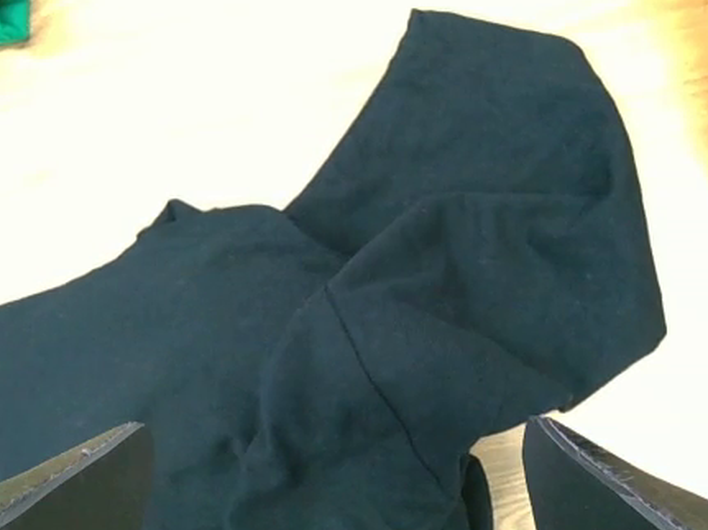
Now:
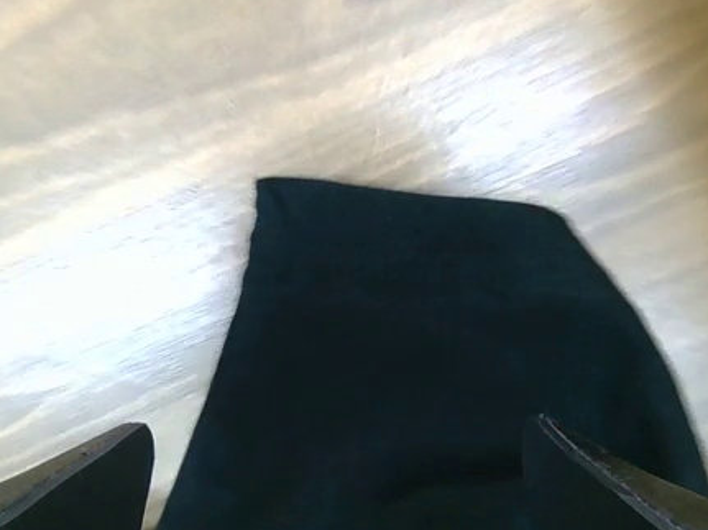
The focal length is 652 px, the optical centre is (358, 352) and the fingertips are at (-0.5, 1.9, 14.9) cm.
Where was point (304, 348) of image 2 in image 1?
[415, 100]
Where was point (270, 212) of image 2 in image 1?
[415, 27]
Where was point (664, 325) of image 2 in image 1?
[629, 122]
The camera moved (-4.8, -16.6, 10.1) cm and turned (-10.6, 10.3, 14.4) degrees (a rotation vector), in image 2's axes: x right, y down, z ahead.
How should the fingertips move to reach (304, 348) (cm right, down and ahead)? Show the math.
In image 1: (415, 100)
Lens distortion: small
Corrected for the turn = (415, 100) rotated by (10.6, -10.3, -14.4) degrees = (210, -45)
Disparity in y = -45 − 348 = -393 px
Pixels from centre = -45 − 352 = -397 px
Depth = (focal length × move down − pixels from centre × move ahead) ÷ disparity = (652 × (-16.6) − (-397) × 10.1) ÷ (-393) = (-10823.2 − (-4009.7)) ÷ (-393) = -6813.5 ÷ (-393) = 17.3 cm
Right of the camera = (x − centre x) × depth ÷ focal length = (304 − 358) × 17.3 ÷ 652 = -1.4 cm
Down from the camera = (y − centre y) × depth ÷ focal length = (348 − 352) × 17.3 ÷ 652 = -0.1 cm
Offset = (right, down, depth) − fingertips = (-1.4, -0.1, 17.3) − (-0.5, 1.9, 14.9) = (-0.9, -2.0, 2.4) cm
If I closed now, would that point be between the fingertips? no
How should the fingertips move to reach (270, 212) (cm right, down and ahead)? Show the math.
In image 1: (415, 27)
Lens distortion: small
Corrected for the turn = (415, 27) rotated by (10.6, -10.3, -14.4) degrees = (187, -135)
Disparity in y = -135 − 212 = -347 px
Pixels from centre = -135 − 352 = -487 px
Depth = (focal length × move down − pixels from centre × move ahead) ÷ disparity = (652 × (-16.6) − (-487) × 10.1) ÷ (-347) = (-10823.2 − (-4918.7)) ÷ (-347) = -5904.5 ÷ (-347) = 17.0 cm
Right of the camera = (x − centre x) × depth ÷ focal length = (270 − 358) × 17.0 ÷ 652 = -2.3 cm
Down from the camera = (y − centre y) × depth ÷ focal length = (212 − 352) × 17.0 ÷ 652 = -3.7 cm
Offset = (right, down, depth) − fingertips = (-2.3, -3.7, 17.0) − (-0.5, 1.9, 14.9) = (-1.8, -5.6, 2.1) cm
If I closed now, would that point be between the fingertips? no
